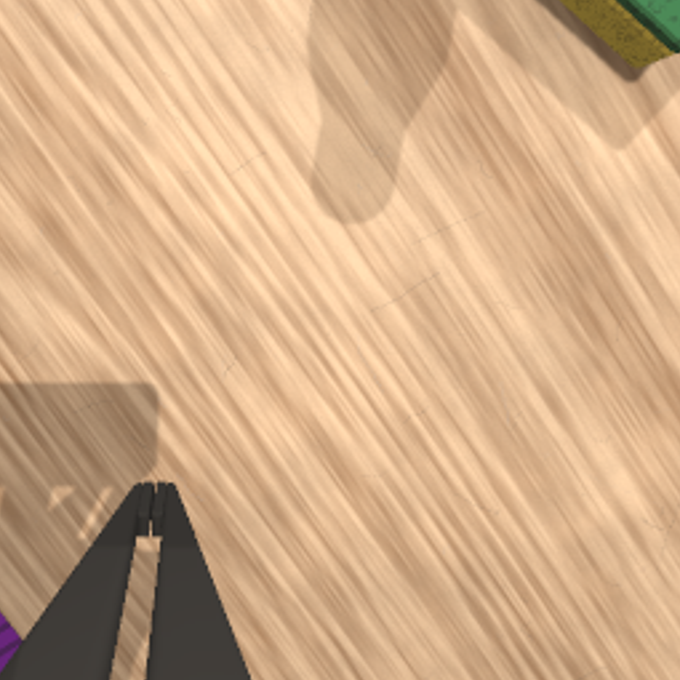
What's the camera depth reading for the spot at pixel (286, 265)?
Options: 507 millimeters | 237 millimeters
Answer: 237 millimeters
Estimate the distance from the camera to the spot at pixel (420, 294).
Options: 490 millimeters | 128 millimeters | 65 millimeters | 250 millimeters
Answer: 250 millimeters
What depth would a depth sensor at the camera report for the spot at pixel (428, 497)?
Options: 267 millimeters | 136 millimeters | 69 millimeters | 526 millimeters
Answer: 267 millimeters
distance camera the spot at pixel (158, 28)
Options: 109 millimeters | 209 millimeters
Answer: 209 millimeters
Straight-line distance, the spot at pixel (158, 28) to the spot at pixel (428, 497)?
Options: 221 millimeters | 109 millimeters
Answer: 221 millimeters
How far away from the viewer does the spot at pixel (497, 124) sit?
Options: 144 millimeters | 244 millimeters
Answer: 244 millimeters
